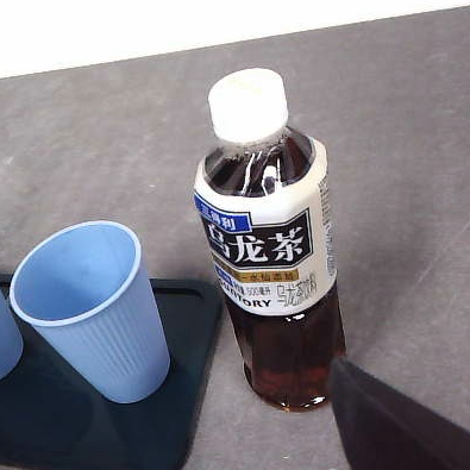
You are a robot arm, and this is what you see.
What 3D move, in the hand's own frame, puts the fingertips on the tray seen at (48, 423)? Left 8 centimetres, down 17 centimetres, forward 20 centimetres
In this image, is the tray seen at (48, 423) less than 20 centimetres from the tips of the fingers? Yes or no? No
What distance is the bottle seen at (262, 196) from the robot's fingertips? Around 12 centimetres
